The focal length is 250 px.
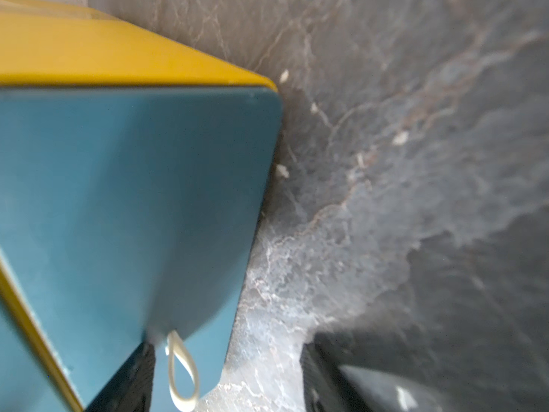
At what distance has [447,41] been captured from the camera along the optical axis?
0.164 ft

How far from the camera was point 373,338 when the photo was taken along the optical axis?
75 millimetres

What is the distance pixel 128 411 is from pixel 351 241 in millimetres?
79

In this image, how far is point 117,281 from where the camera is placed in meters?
0.06

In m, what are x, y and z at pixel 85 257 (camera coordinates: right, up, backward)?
(-0.046, -0.012, -0.054)

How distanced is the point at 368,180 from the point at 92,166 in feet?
0.20

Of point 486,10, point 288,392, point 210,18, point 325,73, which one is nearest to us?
point 486,10

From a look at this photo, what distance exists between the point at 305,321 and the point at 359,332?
0.069 ft

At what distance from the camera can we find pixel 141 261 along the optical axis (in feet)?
0.22

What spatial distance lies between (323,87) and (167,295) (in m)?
0.08

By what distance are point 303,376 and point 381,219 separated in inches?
2.47

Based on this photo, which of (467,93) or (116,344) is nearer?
(467,93)

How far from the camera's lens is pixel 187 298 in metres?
0.09

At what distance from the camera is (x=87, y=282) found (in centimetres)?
5.8

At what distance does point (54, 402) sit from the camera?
71 mm

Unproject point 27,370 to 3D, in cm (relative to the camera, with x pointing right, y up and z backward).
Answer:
(-6.8, -4.3, -5.9)

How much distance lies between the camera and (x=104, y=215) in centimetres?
5.3

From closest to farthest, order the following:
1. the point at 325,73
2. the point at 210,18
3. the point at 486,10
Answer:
1. the point at 486,10
2. the point at 325,73
3. the point at 210,18

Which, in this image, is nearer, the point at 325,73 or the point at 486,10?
the point at 486,10

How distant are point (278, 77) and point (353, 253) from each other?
0.05 meters

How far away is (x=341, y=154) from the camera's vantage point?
0.225ft

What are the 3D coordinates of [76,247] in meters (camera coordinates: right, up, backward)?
(-0.046, -0.009, -0.051)

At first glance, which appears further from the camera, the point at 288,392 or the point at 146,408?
the point at 288,392
